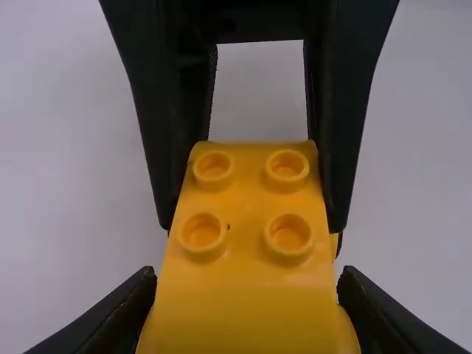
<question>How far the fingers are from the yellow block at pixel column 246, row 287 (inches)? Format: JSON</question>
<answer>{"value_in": 1.6}</answer>
